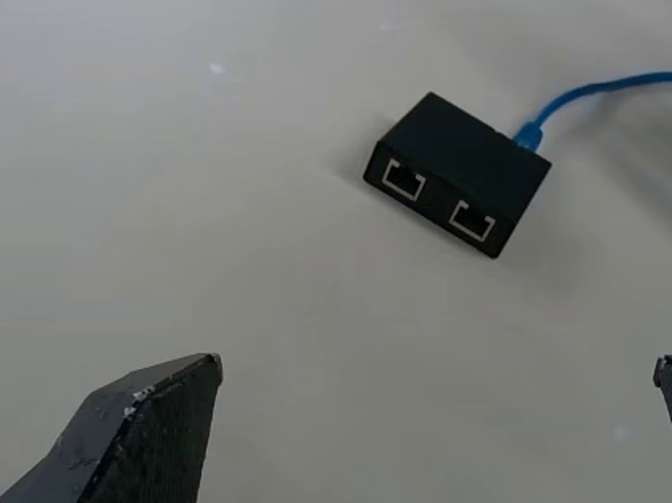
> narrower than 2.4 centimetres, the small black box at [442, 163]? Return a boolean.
false
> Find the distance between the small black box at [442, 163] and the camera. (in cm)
20.4
